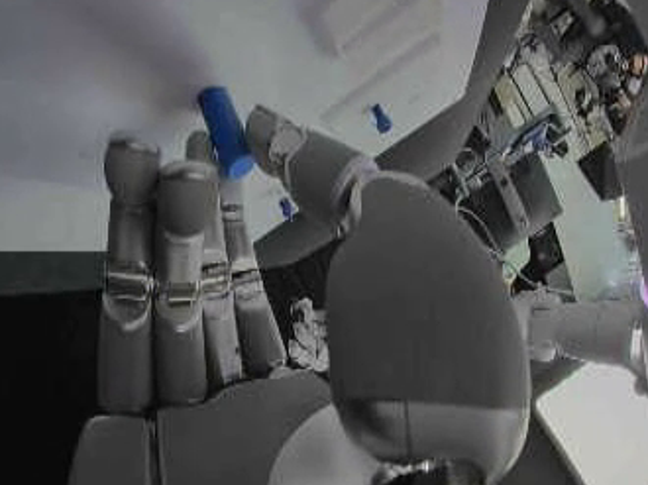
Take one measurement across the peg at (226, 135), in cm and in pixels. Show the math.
True span: about 4.1 cm
Edges: (210, 86), (241, 178)
Span in the image = sqrt((241 - 210)^2 + (178 - 86)^2) = 97 px
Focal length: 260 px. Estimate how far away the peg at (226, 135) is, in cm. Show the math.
Distance from the camera = focal length * true span / span in the image = 260 * 4.1 / 97 = 11.0 cm
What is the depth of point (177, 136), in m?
0.144
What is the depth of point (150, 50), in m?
0.093
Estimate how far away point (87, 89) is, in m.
0.089
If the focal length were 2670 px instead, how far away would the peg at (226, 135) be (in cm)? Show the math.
Distance from the camera = focal length * true span / span in the image = 2670 * 4.1 / 97 = 112.9 cm
